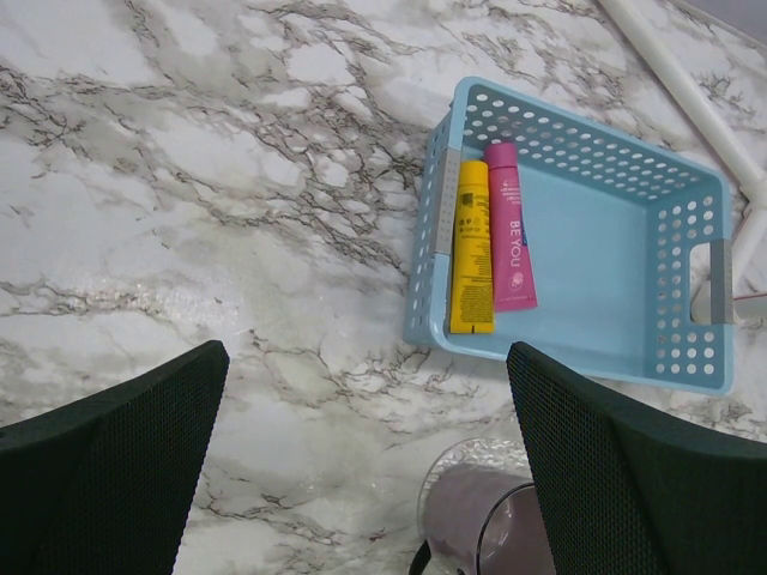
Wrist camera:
1. To make more packing room between the gripper and the pink toothpaste tube, which direction should the pink toothpaste tube be pushed, as seen from the camera, left or right?
Right
2. Which half of the picture (left or right) would you mask so that the pink toothpaste tube disappears?
Right
